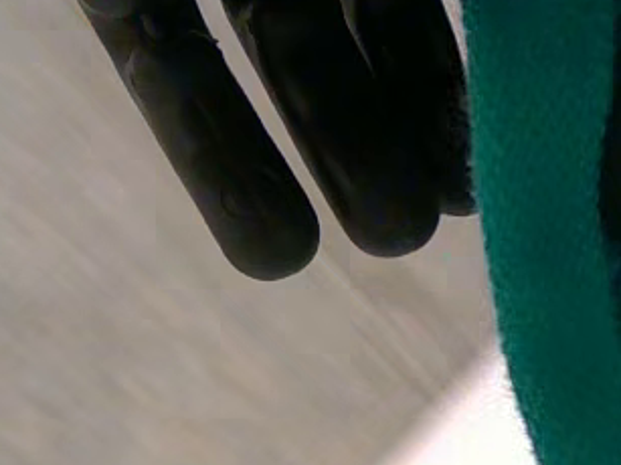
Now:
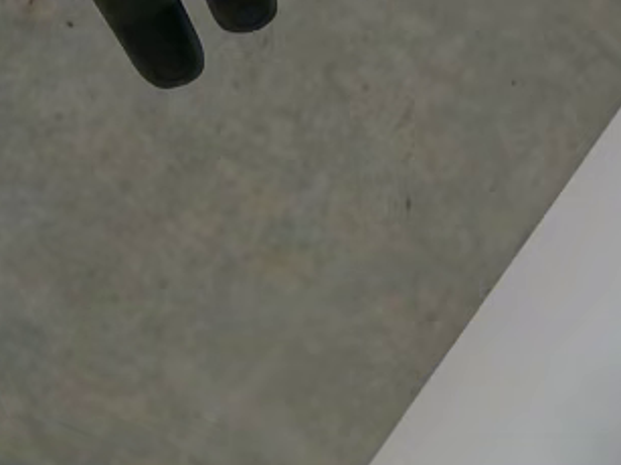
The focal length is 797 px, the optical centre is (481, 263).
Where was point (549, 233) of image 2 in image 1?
out of view
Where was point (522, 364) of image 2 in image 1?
out of view
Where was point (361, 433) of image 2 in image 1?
out of view
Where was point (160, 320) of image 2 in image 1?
out of view
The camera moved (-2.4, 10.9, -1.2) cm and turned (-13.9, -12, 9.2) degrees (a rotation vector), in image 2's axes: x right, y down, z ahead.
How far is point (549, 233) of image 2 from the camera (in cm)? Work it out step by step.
Match in image 1: out of view, so can't triangulate
Depth ≈ 64.0 cm
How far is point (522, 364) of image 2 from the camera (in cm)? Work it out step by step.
Match in image 1: out of view, so can't triangulate
Depth ≈ 53.1 cm
